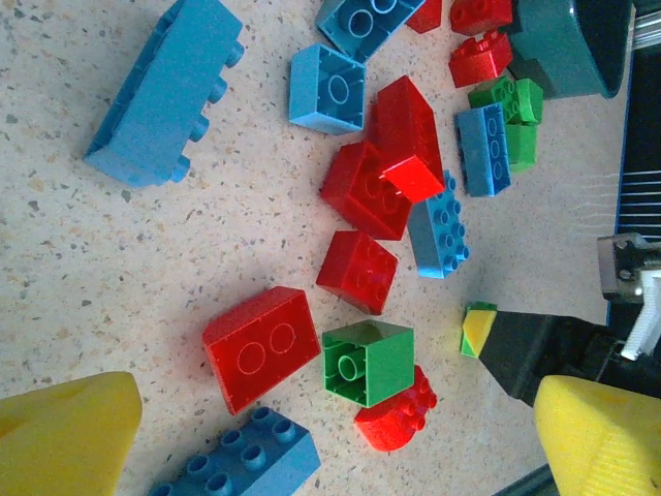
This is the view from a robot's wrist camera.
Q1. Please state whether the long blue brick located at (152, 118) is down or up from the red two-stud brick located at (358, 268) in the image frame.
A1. up

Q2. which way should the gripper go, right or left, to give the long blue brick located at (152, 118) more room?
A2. right

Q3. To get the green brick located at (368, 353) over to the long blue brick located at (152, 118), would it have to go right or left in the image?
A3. left

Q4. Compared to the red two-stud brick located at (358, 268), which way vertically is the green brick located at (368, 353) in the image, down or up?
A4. down

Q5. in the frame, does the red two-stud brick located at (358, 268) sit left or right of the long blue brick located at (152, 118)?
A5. right

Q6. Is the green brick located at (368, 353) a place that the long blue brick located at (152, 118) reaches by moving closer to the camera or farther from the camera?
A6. farther

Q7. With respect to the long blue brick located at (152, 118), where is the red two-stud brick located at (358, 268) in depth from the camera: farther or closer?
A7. farther

